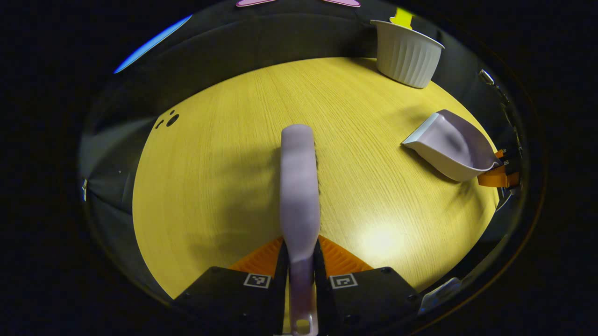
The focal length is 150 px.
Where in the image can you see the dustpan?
[448, 144]

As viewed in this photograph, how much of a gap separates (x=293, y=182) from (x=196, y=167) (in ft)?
0.604

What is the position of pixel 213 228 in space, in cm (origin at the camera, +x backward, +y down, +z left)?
(-16.0, 8.6, 11.1)

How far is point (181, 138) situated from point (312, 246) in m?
0.330

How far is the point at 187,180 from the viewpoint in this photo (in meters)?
0.195

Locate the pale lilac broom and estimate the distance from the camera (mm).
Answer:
(300,186), 120 mm

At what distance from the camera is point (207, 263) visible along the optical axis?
0.136 m

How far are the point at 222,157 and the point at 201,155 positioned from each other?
49 millimetres

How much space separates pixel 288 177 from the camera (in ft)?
0.410

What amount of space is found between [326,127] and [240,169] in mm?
144

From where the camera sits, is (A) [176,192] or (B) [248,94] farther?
(B) [248,94]

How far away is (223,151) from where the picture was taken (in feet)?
0.698

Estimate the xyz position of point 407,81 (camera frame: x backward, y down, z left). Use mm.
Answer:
(-255, -283, -301)

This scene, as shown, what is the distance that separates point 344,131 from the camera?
208 millimetres

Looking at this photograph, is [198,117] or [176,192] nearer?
[176,192]

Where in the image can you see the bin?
[406,53]

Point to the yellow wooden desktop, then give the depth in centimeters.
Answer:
[224, 186], 18.7 centimeters

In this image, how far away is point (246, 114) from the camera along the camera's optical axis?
0.810 feet

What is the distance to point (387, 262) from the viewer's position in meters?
0.121

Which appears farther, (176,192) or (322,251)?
(176,192)

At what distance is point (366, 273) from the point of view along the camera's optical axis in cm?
6.5
